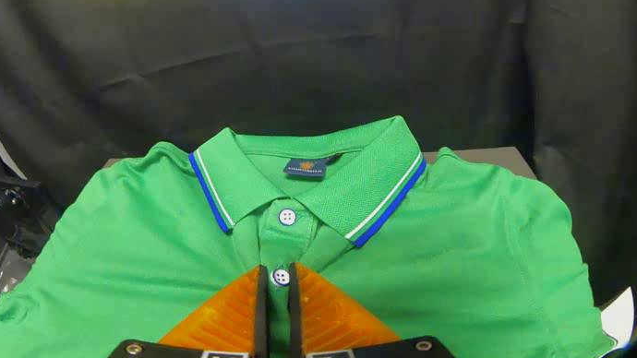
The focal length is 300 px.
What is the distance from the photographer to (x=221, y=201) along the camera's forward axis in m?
0.192

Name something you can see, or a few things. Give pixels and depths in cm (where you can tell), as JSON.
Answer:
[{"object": "blue-and-white trimmed collar", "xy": [383, 196], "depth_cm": 18.6}, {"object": "green polo shirt", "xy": [452, 266]}, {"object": "dark see-through lid", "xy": [5, 206]}]

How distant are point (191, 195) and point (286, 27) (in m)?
0.560

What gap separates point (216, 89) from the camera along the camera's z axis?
0.681 m

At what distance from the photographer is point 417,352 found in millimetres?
71

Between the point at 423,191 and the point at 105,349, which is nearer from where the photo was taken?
the point at 105,349

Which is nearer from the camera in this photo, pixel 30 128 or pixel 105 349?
pixel 105 349

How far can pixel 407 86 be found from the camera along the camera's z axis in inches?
27.53

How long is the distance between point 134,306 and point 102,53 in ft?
2.403

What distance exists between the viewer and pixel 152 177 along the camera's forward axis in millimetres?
225

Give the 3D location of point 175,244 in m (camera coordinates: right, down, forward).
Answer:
(-0.090, 0.050, 0.176)

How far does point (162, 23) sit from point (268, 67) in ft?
0.953

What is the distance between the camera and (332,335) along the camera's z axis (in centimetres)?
9.2

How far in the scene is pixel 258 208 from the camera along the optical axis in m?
0.185

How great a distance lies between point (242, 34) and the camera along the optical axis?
1.969 feet

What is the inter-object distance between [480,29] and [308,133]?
555 millimetres

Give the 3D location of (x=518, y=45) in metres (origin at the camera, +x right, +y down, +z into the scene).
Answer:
(0.529, -0.365, 0.577)
